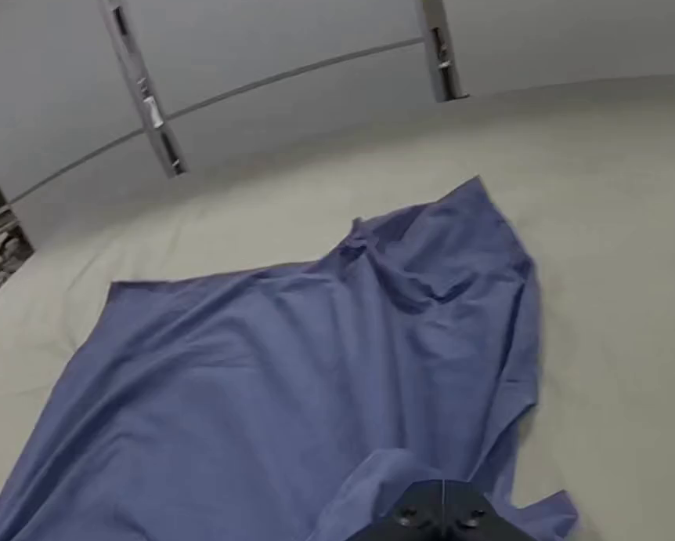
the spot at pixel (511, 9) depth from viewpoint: 118 cm.
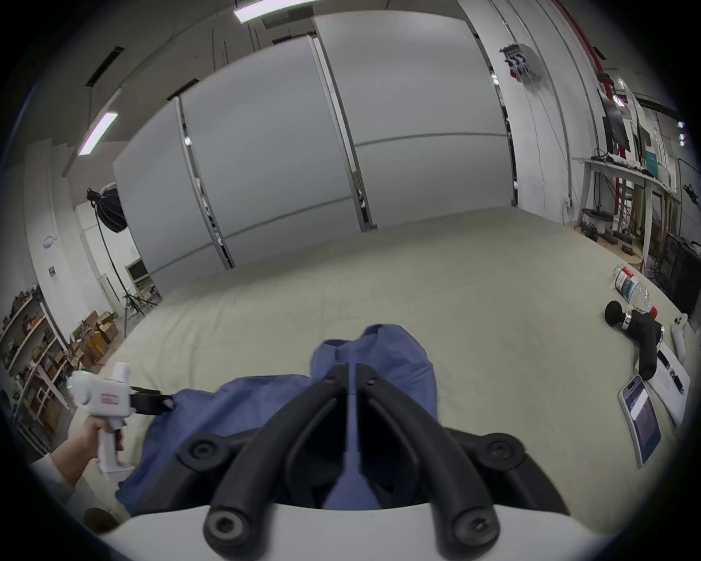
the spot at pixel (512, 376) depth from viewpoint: 21 cm.
